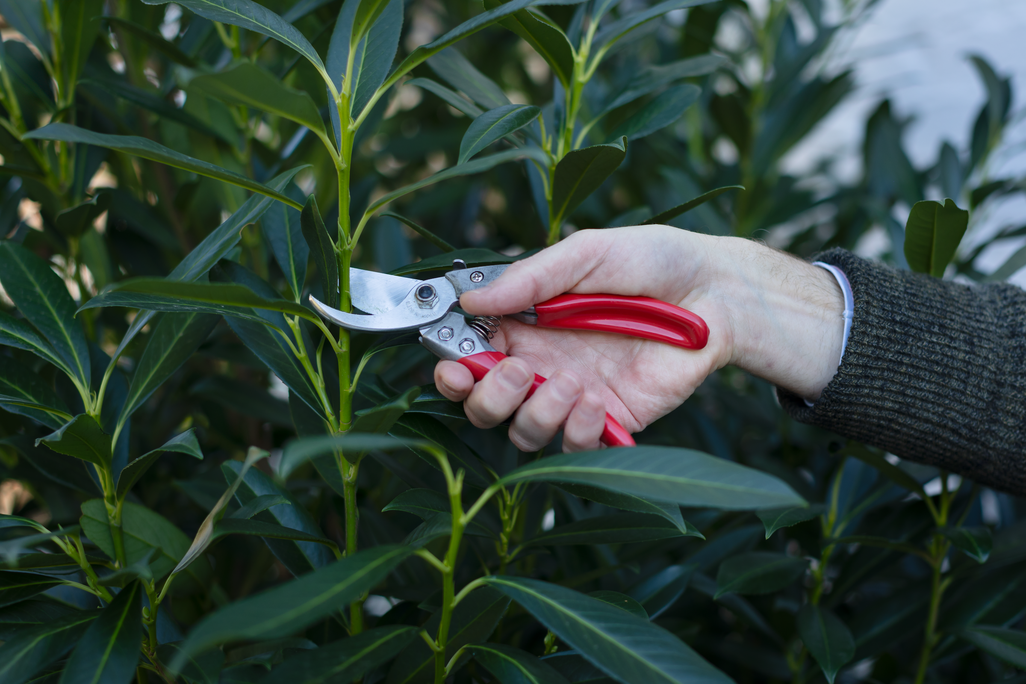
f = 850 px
How wide is the pruning shears where the fingers would close on it?
Answer: 6.0 centimeters
Give an estimate of the overall length of the pruning shears.
Answer: 20.6 centimeters
Can u tell how long the green leaf at (x=663, y=477) is
Answer: 10.9 centimeters
Hey, which is nearer the camera, the green leaf at (x=663, y=477) or the pruning shears?
Answer: the green leaf
Looking at this photo, what's the depth of the red shear handle at (x=493, y=358)?
Answer: 43.5 centimeters
In three-dimensional space, how far apart are the red shear handle at (x=493, y=358) and the green leaf at (x=663, y=477)?
Answer: 14.8 centimeters
